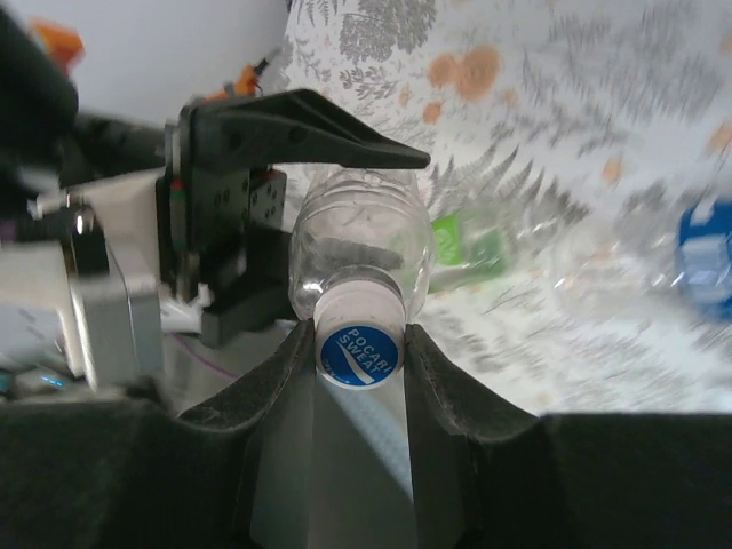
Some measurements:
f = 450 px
I'd like the distance from the camera to the cap at [360, 344]. Round it. Don't use digits.
twelve centimetres
